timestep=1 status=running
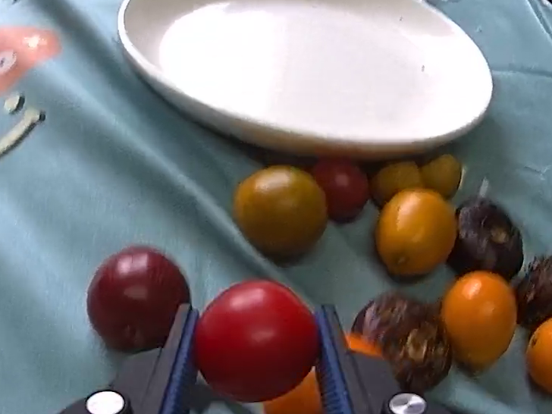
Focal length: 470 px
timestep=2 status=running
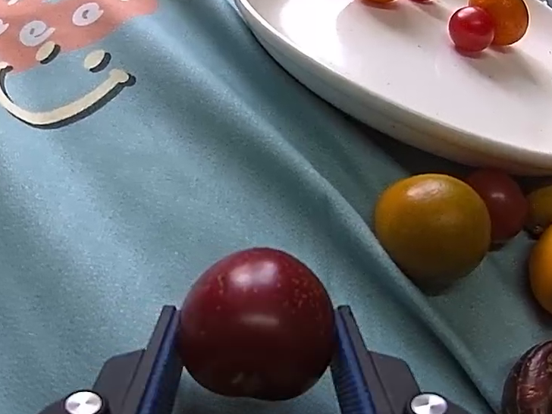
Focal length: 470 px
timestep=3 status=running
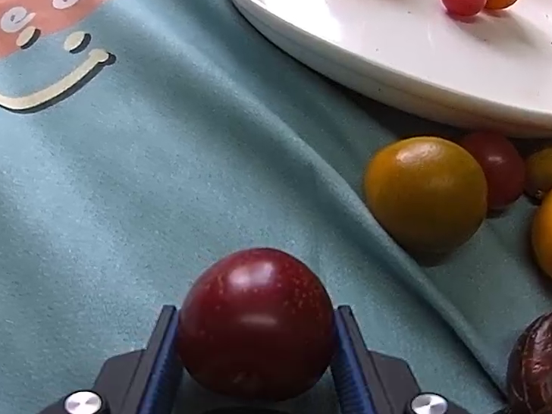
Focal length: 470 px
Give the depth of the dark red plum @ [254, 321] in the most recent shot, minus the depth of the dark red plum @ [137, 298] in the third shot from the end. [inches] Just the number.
-2.2
